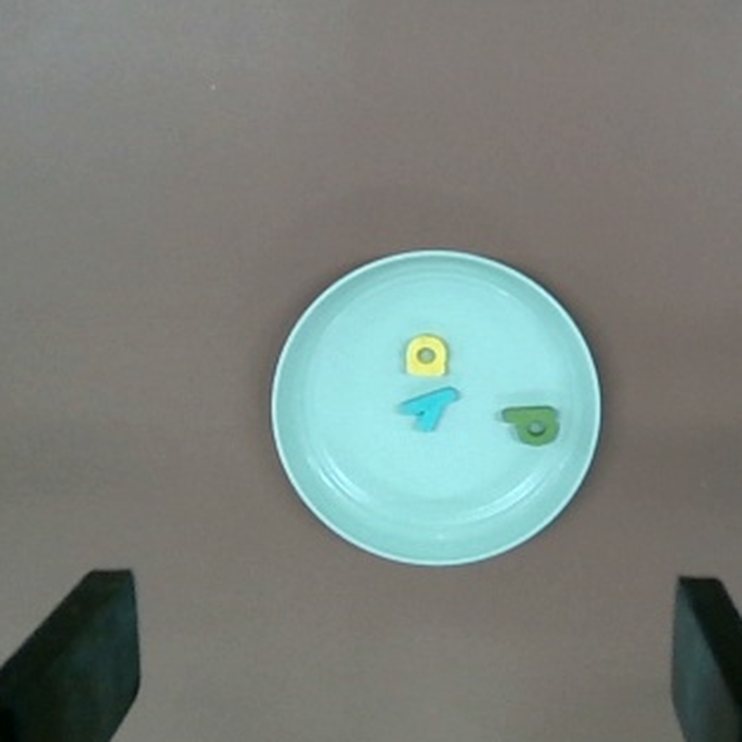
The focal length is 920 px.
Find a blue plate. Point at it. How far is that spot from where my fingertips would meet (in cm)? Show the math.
Where the fingertips would meet: pixel (413, 596), depth ≈ 16.4 cm
Blue plate: pixel (433, 379), depth ≈ 56.9 cm
Forward = object depth - fingertip depth = 56.9 - 16.4 = 40.5 cm
Right of the fingertips ≈ -1.4 cm
Down from the fingertips ≈ 1.2 cm
Distance = sqrt(forward^2 + right^2 + down^2) = sqrt(40.5^2 + (-1.4)^2 + 1.2^2) = 40.5 cm
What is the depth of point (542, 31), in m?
0.541
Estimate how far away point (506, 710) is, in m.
0.610
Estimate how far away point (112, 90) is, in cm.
54.9
